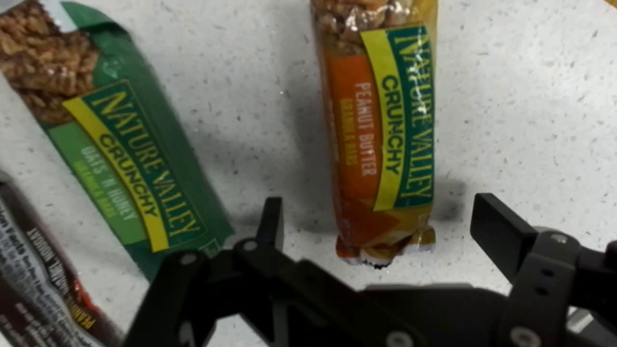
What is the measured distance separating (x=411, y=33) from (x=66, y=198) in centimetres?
16.4

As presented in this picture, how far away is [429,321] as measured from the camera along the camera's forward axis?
0.08 meters

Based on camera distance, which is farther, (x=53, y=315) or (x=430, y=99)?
(x=53, y=315)

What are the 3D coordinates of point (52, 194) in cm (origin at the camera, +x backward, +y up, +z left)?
(-16.1, -1.1, 11.9)

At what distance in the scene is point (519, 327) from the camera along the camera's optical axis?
0.07 meters

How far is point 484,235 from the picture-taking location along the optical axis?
0.15 metres

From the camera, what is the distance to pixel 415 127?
4.92 inches

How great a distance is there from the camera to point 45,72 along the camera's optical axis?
4.79 inches

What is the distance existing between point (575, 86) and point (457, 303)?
11.8 centimetres

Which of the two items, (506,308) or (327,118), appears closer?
(506,308)

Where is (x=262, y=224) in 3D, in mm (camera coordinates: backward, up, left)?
(-130, -20, 18)

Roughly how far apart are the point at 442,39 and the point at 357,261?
9.8cm

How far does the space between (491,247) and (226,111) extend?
123 mm

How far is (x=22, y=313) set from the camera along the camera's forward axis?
0.489ft

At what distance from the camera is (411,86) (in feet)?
0.39

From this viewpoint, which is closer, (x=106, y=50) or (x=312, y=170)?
(x=106, y=50)

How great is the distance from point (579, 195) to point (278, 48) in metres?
0.16

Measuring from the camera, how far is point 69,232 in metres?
0.17

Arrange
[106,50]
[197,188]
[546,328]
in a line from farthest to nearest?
[197,188] > [106,50] > [546,328]

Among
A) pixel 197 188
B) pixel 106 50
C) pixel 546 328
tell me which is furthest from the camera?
pixel 197 188

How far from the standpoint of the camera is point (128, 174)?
0.13 metres

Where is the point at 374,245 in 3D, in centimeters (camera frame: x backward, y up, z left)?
(-14.7, -3.2, -2.6)

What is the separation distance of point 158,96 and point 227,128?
3.0cm
